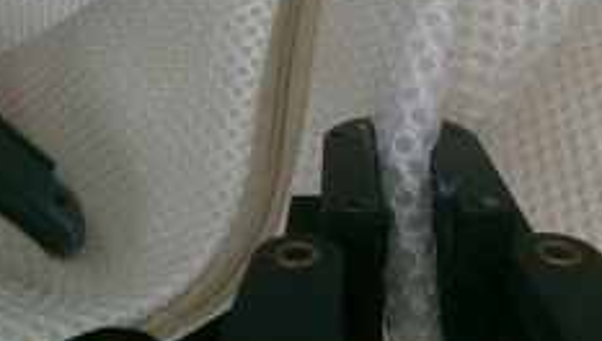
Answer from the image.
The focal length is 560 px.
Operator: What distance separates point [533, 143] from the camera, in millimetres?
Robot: 183
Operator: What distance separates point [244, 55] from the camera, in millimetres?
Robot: 181
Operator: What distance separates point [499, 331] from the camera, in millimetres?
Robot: 77
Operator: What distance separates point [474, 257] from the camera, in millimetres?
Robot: 78
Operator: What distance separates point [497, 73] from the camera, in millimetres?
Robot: 131
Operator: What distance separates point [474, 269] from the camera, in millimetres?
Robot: 78
